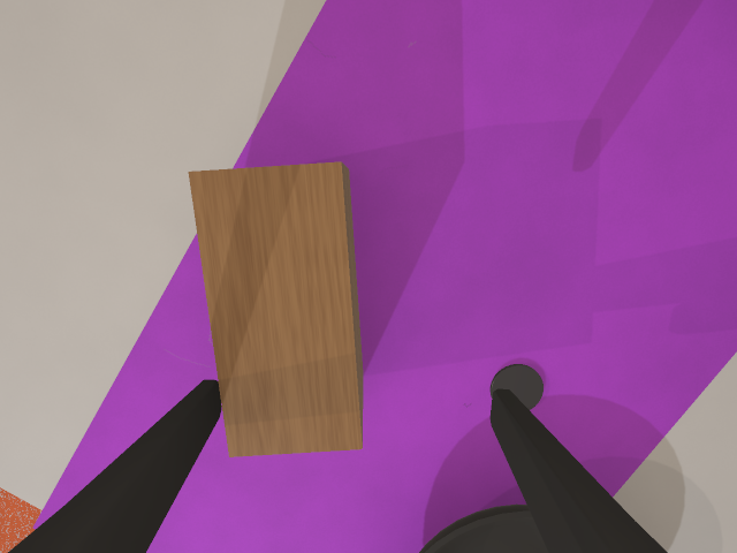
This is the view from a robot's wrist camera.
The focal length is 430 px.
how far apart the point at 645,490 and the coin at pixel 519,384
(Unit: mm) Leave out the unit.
86
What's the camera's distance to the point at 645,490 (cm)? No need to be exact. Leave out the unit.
21
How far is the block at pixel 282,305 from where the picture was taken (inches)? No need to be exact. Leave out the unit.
5
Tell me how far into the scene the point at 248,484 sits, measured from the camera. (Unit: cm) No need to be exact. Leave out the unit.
21
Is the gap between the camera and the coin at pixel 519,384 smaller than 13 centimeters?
no
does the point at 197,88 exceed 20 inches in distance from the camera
no
